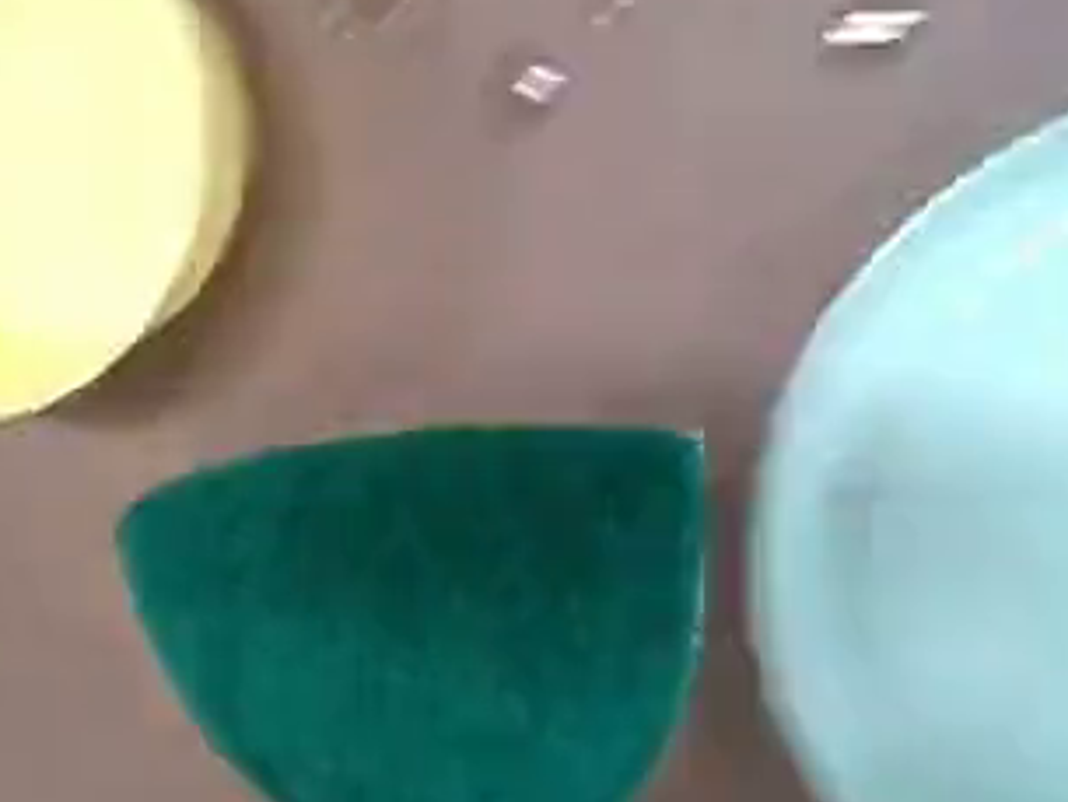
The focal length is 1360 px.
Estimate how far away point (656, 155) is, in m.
0.28
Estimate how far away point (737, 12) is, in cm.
27.5
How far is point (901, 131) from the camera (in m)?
0.27
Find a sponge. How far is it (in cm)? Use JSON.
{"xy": [432, 632], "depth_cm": 12.6}
